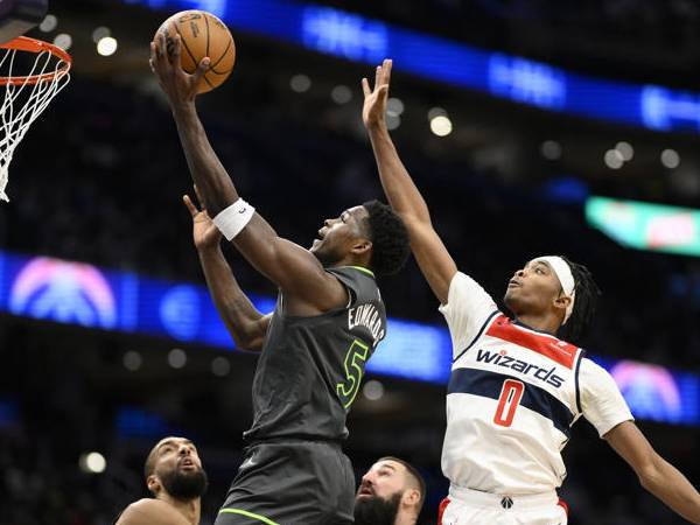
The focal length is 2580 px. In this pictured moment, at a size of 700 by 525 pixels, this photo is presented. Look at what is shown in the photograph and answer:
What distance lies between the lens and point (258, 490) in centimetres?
933

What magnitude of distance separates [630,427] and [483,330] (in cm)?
77

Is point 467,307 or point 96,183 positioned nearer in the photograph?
point 467,307

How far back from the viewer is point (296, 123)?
45.8 m

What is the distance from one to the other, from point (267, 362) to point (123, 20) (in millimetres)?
35747

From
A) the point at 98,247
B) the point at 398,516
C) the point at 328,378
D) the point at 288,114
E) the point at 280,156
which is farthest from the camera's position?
the point at 288,114

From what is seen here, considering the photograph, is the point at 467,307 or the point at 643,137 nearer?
the point at 467,307

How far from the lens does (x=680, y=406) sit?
45.1 meters

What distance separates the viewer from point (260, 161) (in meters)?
43.1

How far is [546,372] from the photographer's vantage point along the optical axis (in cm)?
1037

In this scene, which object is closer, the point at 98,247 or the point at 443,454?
the point at 443,454

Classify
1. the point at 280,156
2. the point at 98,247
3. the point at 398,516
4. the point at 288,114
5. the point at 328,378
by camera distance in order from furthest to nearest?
the point at 288,114, the point at 280,156, the point at 98,247, the point at 398,516, the point at 328,378

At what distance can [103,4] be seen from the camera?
143 ft

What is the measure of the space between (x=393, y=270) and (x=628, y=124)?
4590 cm

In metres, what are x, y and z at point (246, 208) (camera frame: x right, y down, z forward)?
(-0.38, -0.20, 9.45)

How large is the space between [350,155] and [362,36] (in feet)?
12.4

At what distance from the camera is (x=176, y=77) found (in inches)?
363

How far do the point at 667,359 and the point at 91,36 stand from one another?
11.8 m

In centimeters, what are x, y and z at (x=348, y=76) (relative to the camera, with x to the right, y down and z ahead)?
(-3, -361, 5003)

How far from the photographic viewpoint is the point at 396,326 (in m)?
38.7

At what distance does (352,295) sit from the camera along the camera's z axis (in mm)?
9797

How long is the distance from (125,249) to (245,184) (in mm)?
6013

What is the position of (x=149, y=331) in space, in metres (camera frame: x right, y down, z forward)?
(-2.68, 0.93, 34.56)
